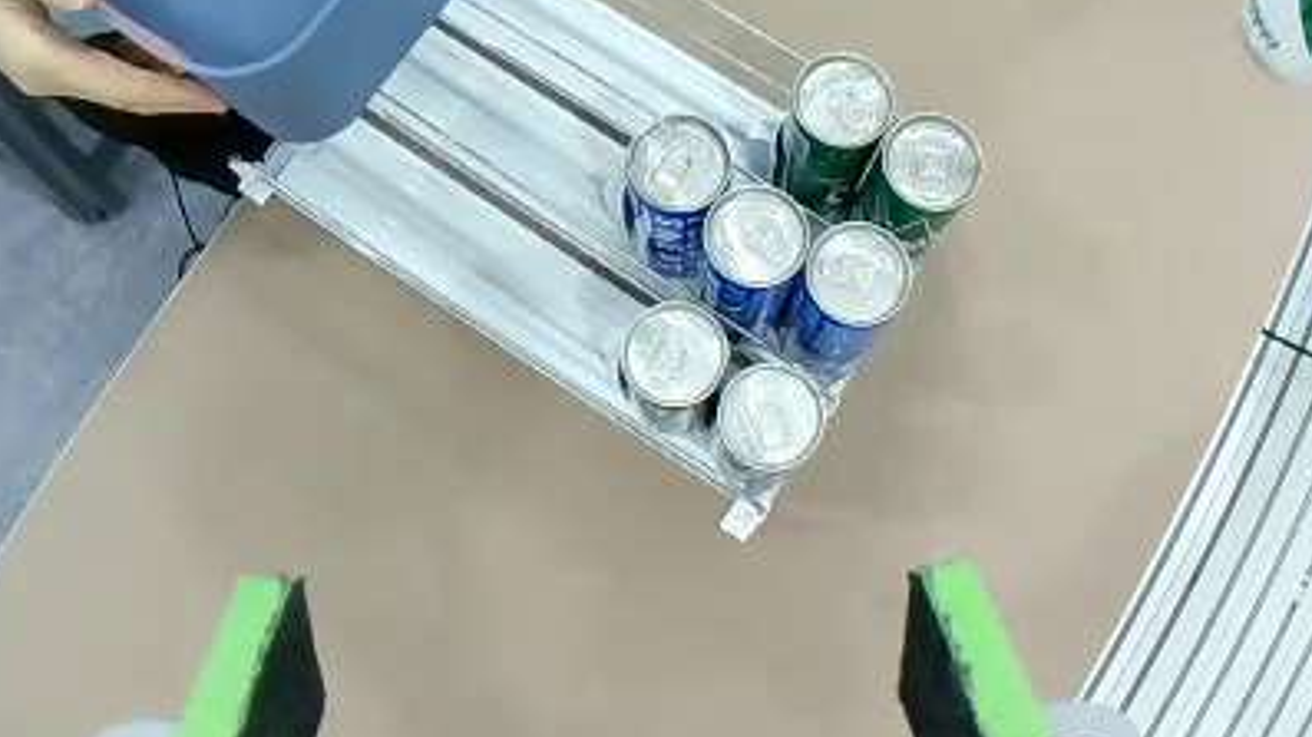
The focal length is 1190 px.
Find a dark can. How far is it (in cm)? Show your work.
Position in the image: (854, 285)
Edges: (806, 272), (883, 323)
Size in the image = sqrt((883 - 806)^2 + (323 - 272)^2) = 92 px
Real size: about 4.4 cm
Depth = focal length * real size / size in the image = 1190 * 4.4 / 92 = 56.9 cm
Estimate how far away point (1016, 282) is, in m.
0.702
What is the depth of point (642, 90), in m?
0.737
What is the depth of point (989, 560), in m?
0.656
